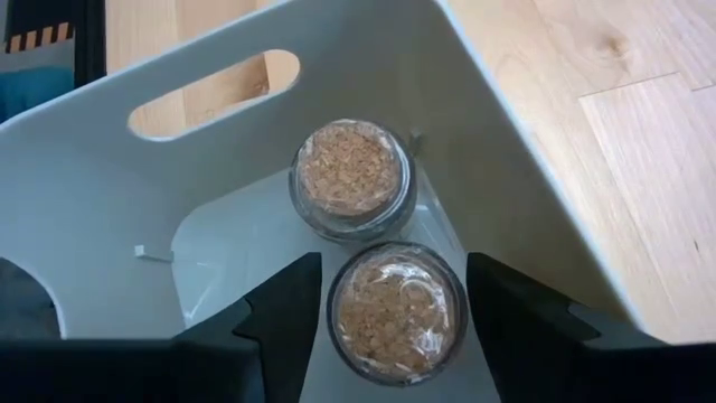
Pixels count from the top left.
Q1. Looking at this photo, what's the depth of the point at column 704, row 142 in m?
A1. 0.154 meters

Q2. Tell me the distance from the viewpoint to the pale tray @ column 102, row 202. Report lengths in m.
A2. 0.133 meters

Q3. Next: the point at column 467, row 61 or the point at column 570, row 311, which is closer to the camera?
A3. The point at column 570, row 311

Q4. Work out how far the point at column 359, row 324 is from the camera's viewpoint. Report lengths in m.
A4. 0.088 meters

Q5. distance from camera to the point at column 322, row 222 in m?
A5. 0.107 meters

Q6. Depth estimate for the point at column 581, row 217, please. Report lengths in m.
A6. 0.152 meters

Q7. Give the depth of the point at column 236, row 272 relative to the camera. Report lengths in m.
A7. 0.163 meters

